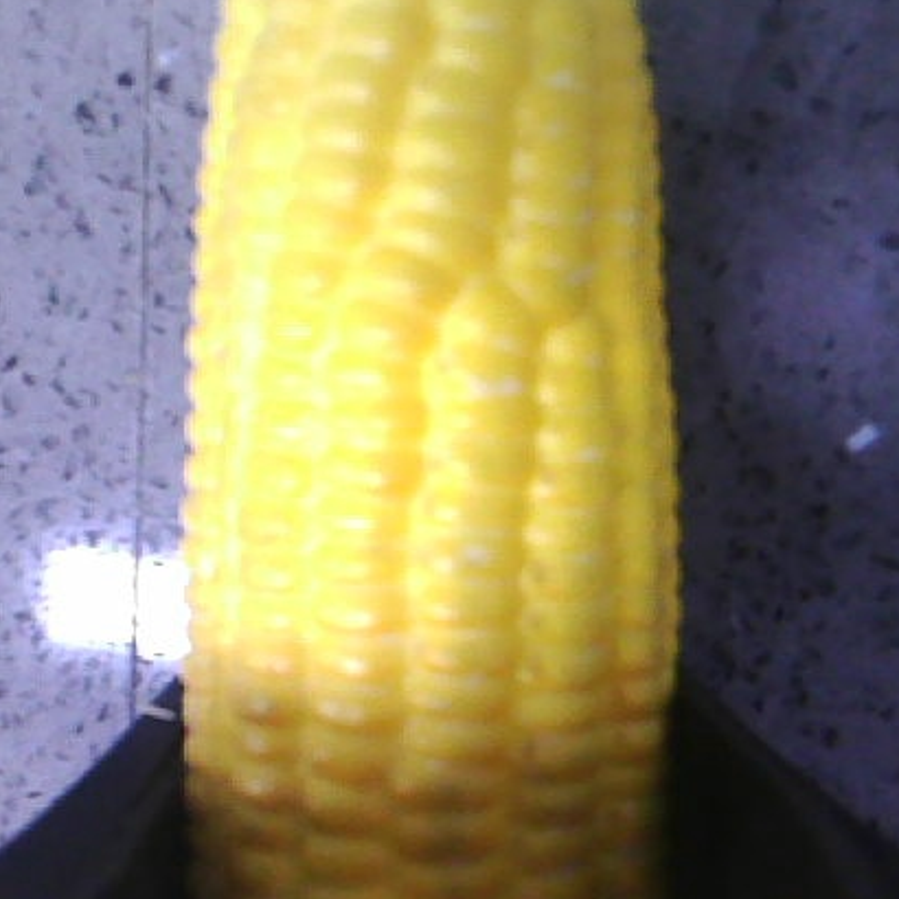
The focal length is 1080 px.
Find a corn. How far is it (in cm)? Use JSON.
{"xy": [433, 569], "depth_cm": 8.9}
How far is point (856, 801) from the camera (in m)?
0.130
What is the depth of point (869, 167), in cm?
12.4
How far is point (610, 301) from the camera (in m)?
0.095
